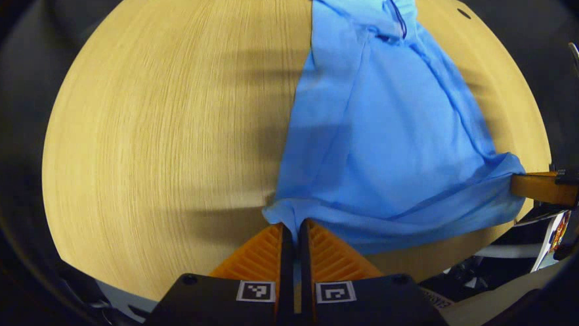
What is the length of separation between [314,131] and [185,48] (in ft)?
0.710

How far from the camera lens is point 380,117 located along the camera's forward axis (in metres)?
0.199

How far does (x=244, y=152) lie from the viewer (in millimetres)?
195

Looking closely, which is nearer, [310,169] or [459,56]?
[310,169]

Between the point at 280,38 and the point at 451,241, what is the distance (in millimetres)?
358

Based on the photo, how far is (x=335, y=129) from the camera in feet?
0.631

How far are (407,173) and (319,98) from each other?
125mm

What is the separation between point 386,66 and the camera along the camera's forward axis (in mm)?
211

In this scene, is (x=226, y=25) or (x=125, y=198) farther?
(x=226, y=25)

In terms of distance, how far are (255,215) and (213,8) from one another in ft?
1.150

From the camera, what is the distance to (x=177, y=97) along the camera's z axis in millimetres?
203

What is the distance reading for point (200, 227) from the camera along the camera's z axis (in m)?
0.184

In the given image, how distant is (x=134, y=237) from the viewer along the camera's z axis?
177 mm

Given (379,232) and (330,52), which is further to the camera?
(330,52)

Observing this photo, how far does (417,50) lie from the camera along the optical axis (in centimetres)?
22.0

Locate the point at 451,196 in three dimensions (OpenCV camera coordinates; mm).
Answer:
(181, 49, 183)

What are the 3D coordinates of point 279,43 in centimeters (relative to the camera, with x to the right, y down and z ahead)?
(-1.4, -16.7, 22.0)

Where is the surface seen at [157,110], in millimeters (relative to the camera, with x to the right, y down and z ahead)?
(-152, -63, 199)

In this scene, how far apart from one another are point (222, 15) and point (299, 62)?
166 millimetres

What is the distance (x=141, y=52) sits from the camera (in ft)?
0.711

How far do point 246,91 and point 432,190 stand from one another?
0.761ft
